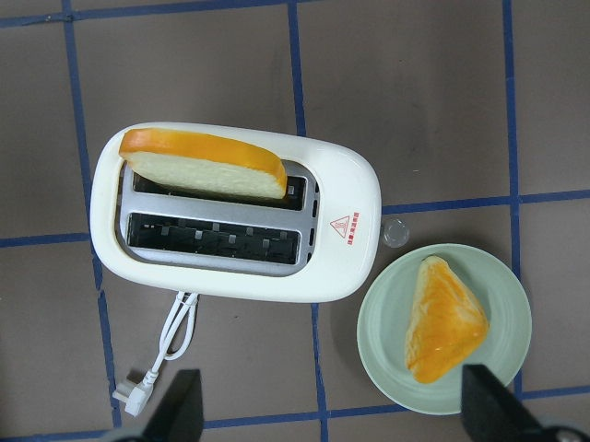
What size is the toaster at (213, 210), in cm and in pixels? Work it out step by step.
True size ≈ 21.9 cm
Opposite edges: (91, 196), (379, 230)
Apparent size = √((379 - 91)² + (230 - 196)²) = 290 px
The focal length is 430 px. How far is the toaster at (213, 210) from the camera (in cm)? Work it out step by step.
Depth = focal length · true size / apparent size = 430 · 21.9 / 290 = 32.5 cm
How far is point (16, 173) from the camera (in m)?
0.480
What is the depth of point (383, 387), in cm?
49.0
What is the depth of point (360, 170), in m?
0.325
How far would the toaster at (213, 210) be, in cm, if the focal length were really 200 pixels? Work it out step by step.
Depth = focal length · true size / apparent size = 200 · 21.9 / 290 = 15.1 cm
